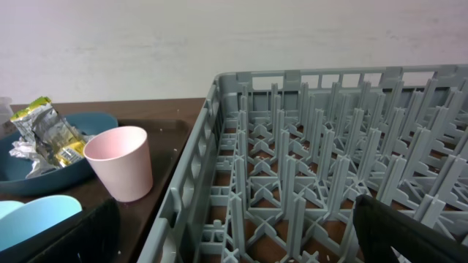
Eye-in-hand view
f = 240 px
how much to nudge the hand left or right for the pale pink cup located at 118,149
left: 0.161 m

how far forward must the claw go to be level with the pale pink cup located at 118,149
0.219 m

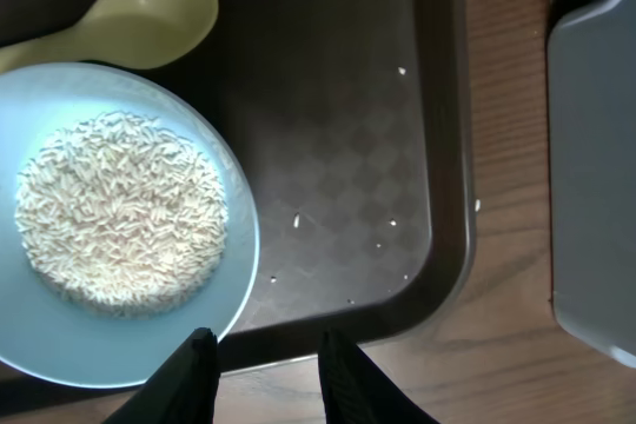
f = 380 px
how much to nudge the hand left or right for the yellow spoon located at 134,34
left: 0.050 m

how far forward must the claw go to be level with the yellow spoon located at 134,34
0.094 m

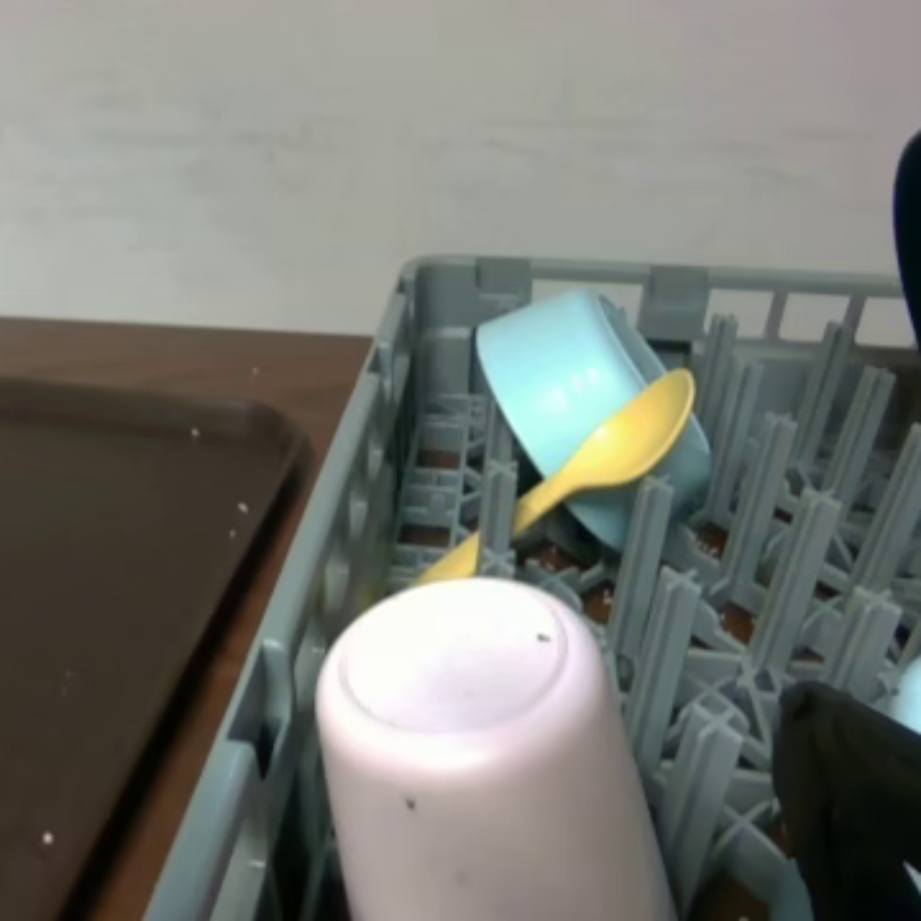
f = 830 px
how much to nudge the hand left or right for the blue cup located at 569,362
right: 0.084 m

how far forward must the claw go to be level with the pale pink cup located at 484,781
0.033 m

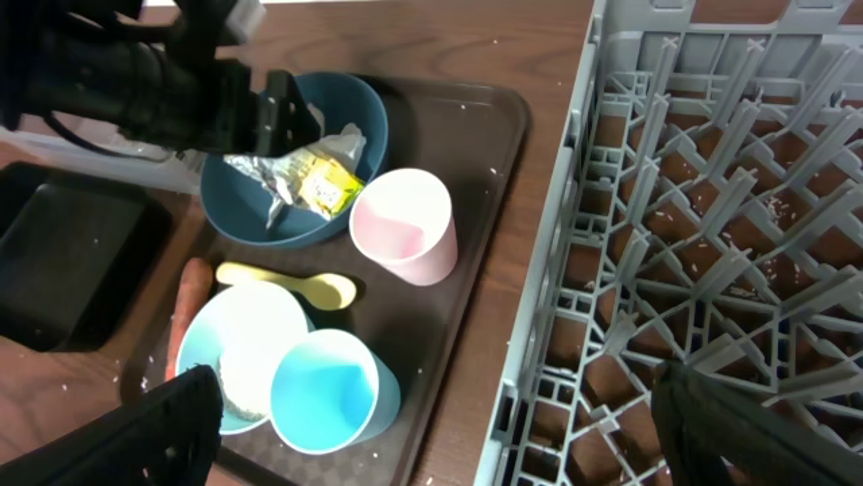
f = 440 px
how much to nudge the hand left or right for the pale pink cup located at 402,227
left: 0.022 m

how far forward must the claw go to be level with the carrot located at 196,278
0.291 m

